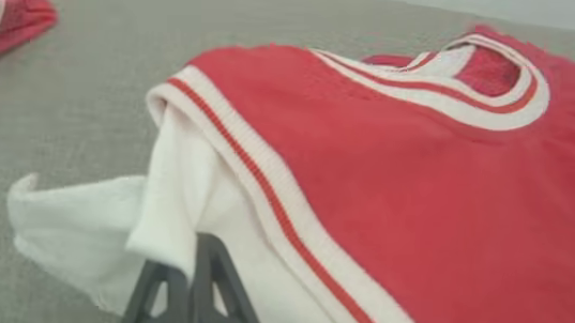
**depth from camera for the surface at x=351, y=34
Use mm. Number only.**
389

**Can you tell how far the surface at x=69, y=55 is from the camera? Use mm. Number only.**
285

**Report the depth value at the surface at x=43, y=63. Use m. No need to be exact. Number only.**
0.27

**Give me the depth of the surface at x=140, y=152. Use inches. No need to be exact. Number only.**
9

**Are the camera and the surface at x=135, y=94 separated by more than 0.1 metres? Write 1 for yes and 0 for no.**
1

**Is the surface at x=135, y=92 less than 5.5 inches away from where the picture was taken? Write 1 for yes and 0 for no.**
0

